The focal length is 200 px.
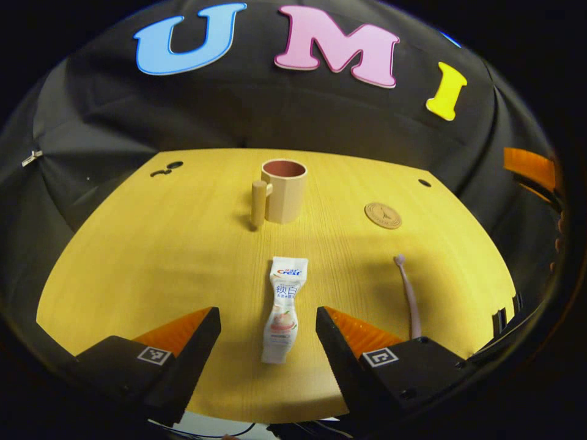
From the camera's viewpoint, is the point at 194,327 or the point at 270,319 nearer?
the point at 194,327

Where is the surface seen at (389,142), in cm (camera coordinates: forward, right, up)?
(62.6, 37.0, 33.2)

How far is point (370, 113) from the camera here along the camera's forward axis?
0.529m

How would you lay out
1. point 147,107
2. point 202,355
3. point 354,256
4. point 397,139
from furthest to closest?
point 397,139, point 147,107, point 354,256, point 202,355

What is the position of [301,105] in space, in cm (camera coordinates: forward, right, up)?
(51.2, 3.5, 40.3)

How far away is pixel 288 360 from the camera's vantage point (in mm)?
167

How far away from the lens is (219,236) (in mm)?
308

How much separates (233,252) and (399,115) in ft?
2.331

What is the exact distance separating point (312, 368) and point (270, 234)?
24.2 centimetres

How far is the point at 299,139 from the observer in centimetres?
62.8

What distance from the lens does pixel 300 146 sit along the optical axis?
0.648 metres

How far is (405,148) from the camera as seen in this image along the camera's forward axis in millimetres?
641

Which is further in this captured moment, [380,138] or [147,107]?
[380,138]

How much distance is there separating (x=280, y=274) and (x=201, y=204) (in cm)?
24.3

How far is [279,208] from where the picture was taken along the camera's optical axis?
330mm

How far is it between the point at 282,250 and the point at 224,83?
55.5 cm

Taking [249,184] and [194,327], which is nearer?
[194,327]

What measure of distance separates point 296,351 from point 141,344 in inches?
6.98

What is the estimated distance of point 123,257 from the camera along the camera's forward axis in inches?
9.14

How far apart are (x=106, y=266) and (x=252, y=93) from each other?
2.028 ft

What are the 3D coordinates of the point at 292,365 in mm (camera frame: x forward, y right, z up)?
(163, 6, -184)

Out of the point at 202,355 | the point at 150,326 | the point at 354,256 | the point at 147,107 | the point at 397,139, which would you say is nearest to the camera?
the point at 202,355

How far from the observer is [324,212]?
0.393 m
